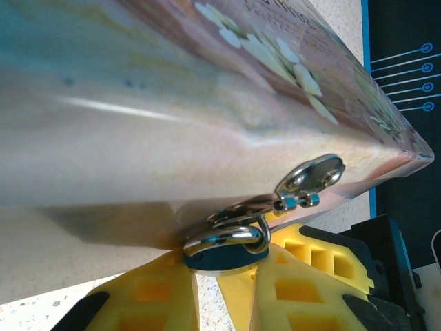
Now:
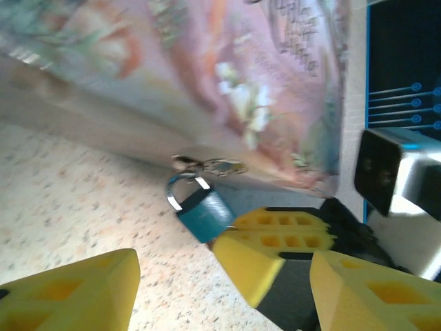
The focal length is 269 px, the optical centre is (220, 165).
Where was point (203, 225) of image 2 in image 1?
moved
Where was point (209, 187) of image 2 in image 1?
moved
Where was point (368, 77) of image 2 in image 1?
[369, 43]
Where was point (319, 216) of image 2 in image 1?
moved
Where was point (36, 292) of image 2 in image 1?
on the gripper
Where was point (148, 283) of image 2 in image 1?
out of view
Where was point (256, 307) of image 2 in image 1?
out of view
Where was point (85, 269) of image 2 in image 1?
on the gripper
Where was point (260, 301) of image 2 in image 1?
out of view
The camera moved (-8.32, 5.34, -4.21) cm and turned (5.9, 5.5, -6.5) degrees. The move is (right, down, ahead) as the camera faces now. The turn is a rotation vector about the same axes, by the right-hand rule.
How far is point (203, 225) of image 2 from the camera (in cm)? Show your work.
In image 1: it moved, so can't triangulate
Depth by eye ≈ 13.6 cm
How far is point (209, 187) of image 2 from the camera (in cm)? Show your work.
In image 1: it moved, so can't triangulate
Depth by eye ≈ 13.6 cm
